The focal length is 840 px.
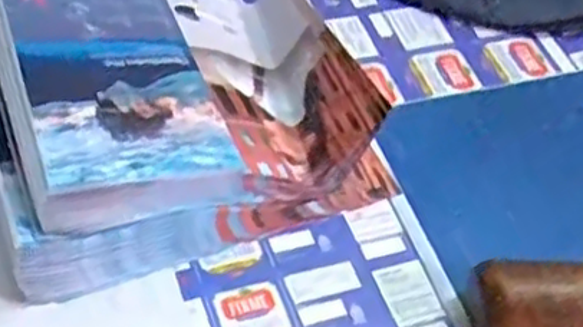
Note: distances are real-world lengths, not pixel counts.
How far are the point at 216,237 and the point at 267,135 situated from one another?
6.9cm

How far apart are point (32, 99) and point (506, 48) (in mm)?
338

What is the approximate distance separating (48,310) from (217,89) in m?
0.155

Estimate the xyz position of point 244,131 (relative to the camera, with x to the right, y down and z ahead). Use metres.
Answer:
(-0.026, -0.018, 0.474)

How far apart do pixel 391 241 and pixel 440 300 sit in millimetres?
46

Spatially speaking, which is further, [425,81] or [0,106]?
[425,81]

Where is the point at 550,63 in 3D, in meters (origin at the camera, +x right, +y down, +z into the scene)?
(0.183, -0.070, 0.598)

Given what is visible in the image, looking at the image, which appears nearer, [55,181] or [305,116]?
[55,181]

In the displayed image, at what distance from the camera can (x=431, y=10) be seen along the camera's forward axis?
24.60 inches

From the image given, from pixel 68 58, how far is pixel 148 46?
0.048 meters

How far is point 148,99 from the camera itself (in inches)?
17.98

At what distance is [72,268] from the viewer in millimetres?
434

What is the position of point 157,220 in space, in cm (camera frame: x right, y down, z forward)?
(-7.1, 3.0, 44.3)

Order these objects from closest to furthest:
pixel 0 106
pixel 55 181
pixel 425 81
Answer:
pixel 55 181 < pixel 0 106 < pixel 425 81

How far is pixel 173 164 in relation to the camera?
428 mm

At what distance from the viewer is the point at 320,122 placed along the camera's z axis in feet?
1.635

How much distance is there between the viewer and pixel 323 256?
0.474 metres

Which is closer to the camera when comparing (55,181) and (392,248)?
(55,181)

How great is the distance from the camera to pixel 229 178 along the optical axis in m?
0.440

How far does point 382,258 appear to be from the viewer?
1.566ft

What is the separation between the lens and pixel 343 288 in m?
0.460

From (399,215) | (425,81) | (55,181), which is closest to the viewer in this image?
(55,181)

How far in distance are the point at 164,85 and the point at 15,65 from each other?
80 millimetres
